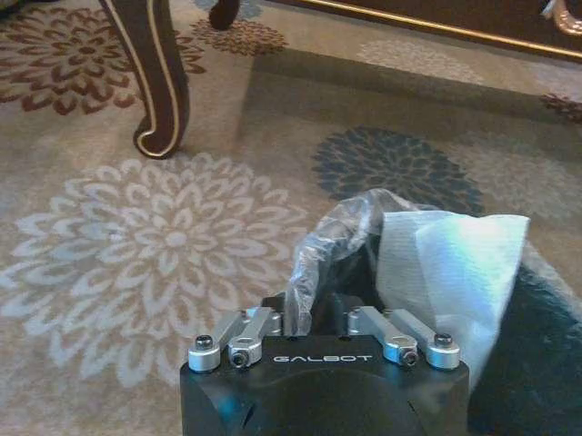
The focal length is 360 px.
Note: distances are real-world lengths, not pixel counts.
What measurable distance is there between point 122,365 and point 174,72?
1.452 ft

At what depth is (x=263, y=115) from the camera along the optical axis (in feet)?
2.796

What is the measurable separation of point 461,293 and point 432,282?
2.0cm

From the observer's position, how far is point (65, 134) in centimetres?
68.7

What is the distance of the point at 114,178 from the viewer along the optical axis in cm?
63.2

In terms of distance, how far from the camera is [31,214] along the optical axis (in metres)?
0.549

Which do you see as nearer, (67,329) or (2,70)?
(67,329)

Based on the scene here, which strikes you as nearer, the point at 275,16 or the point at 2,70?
the point at 2,70

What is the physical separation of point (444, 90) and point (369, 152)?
1.675 ft

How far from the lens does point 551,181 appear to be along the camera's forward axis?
34.53 inches

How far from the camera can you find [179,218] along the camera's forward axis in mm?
597

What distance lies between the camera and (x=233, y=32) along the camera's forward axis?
45.79 inches

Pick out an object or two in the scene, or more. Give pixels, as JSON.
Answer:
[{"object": "crinkled clear liner", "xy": [329, 238]}]

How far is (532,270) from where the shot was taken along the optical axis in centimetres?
27.3

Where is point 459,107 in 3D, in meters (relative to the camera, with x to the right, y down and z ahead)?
(0.503, -0.348, 1.076)

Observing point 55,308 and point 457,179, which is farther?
point 457,179

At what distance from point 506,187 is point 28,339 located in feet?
3.060

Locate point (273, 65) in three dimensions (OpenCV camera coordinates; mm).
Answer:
(-58, -460, 1045)
